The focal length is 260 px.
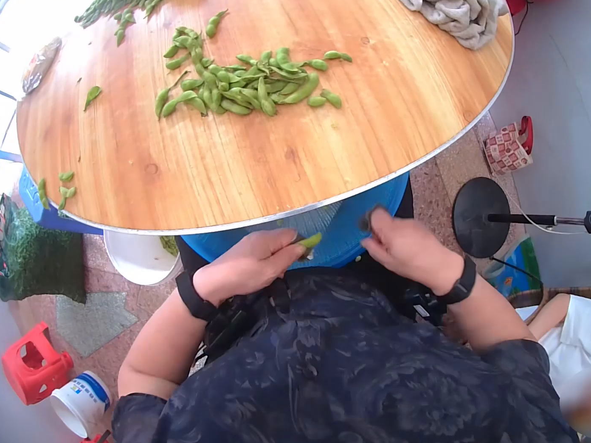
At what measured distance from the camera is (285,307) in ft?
0.980

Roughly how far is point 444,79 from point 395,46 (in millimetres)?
77

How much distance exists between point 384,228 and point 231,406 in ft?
0.857

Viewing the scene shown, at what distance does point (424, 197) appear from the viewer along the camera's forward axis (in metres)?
1.001

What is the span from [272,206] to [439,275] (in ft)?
0.699

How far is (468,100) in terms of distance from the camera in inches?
10.37

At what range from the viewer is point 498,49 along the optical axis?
0.260 meters

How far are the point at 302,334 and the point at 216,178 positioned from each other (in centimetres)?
17.6

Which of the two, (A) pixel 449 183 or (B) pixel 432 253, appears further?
(A) pixel 449 183

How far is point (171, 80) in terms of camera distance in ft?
0.851

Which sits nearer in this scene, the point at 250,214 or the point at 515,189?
the point at 250,214

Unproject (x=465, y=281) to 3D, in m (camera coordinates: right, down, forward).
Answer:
(0.211, 0.076, 0.269)

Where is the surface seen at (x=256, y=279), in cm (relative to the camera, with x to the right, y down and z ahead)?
(-4.4, 6.4, 28.1)

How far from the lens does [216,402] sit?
0.167 metres

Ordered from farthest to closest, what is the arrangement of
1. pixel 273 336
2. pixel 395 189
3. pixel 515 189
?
1. pixel 515 189
2. pixel 395 189
3. pixel 273 336

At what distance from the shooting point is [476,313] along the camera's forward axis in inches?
9.95

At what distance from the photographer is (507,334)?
0.734 feet

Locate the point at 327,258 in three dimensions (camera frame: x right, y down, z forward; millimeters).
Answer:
(57, 66, 460)

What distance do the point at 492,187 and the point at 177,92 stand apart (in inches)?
52.63

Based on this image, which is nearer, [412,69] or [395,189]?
[412,69]

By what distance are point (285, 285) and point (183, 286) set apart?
13.2cm

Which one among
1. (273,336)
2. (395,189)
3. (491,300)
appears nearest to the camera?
(273,336)

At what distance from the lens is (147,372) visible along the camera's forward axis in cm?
24.1
